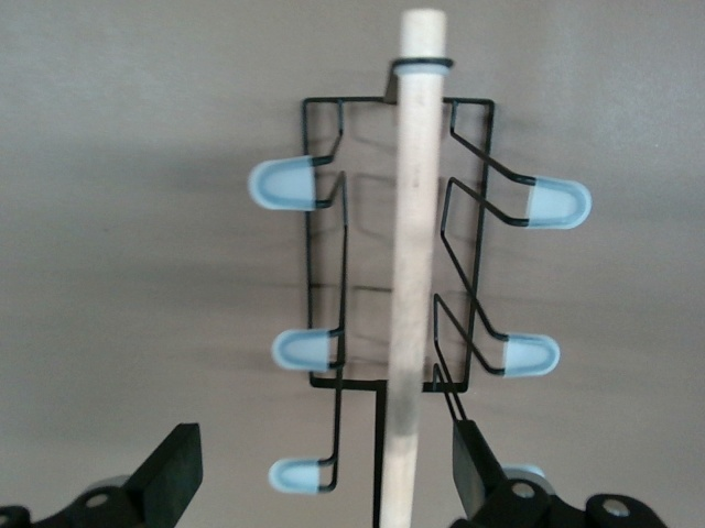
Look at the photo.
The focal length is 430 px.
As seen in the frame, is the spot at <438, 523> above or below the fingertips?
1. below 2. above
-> 1
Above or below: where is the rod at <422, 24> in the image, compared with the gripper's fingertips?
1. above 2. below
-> 1
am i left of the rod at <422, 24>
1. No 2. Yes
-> 2
